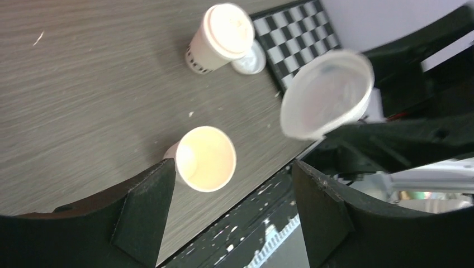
1. How far forward, along the gripper's axis, is the cup @ (219, 46) from the tips of the jaws?
253 millimetres
2. How much further along its pointing direction must the tool tip go to reach the level of the lid @ (249, 65)?
372 millimetres
3. How far left or right of the fingertips is the cup @ (219, 46)?
23 millimetres left
4. On which side, left or right, of the fingers is the lid @ (249, 65)?
right
